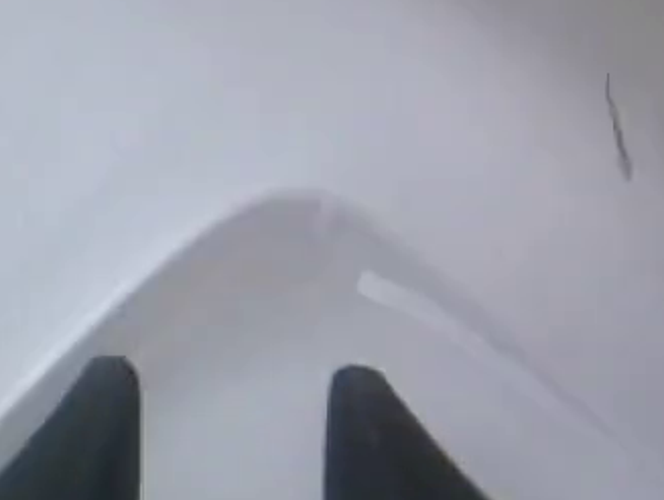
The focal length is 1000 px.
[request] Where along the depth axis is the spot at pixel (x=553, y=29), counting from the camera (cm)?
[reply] The depth is 35 cm.
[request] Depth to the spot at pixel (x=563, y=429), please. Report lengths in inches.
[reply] The depth is 13 in.
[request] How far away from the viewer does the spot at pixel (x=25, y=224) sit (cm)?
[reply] Around 28 cm.
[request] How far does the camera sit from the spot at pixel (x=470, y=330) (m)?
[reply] 0.32 m, roughly.
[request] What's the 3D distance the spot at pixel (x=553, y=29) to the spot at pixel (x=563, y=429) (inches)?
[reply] Close to 5 in.
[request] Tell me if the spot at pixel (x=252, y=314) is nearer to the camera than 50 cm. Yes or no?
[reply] yes
